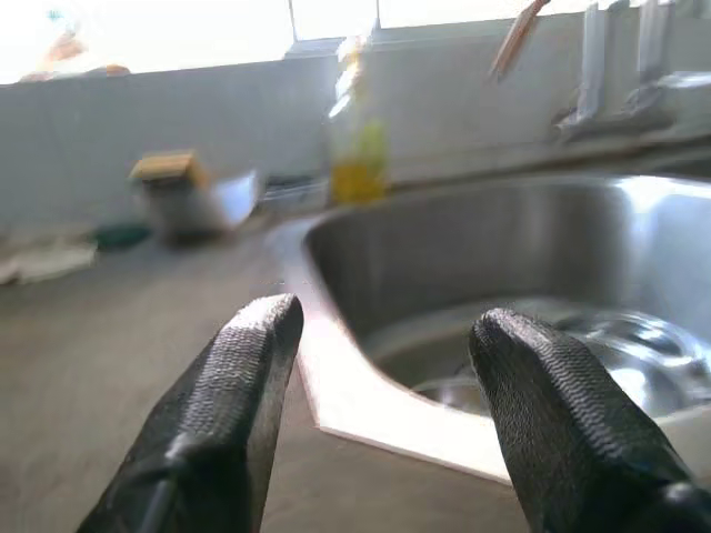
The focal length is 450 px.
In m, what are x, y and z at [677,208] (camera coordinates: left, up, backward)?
(-0.359, 0.064, -0.507)

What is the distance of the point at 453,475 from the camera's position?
152mm

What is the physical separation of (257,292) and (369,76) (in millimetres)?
398

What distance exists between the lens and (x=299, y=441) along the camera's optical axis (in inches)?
6.97

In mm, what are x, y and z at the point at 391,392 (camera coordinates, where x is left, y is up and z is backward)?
(-14, -56, -198)

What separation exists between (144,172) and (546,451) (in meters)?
0.491

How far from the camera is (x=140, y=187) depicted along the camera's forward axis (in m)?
0.482

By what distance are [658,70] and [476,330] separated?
669mm

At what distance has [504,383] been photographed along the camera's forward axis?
0.288 ft

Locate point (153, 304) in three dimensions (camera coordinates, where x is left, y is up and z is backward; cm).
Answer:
(15.4, -3.0, -33.5)

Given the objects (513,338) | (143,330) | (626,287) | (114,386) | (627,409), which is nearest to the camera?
(627,409)

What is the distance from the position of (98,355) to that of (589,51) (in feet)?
2.042

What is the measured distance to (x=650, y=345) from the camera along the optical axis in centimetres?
52.4

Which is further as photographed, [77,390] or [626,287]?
[626,287]

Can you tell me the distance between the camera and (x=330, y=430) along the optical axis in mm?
181

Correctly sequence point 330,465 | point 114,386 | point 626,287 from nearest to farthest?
point 330,465 < point 114,386 < point 626,287

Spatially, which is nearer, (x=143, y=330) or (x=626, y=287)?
(x=143, y=330)

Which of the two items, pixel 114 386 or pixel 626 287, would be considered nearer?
pixel 114 386

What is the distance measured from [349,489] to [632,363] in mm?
463

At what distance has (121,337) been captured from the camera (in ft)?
0.947

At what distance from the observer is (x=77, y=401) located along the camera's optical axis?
22.3cm

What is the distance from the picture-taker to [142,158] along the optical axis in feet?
1.874

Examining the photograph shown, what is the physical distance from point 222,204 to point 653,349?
20.51 inches
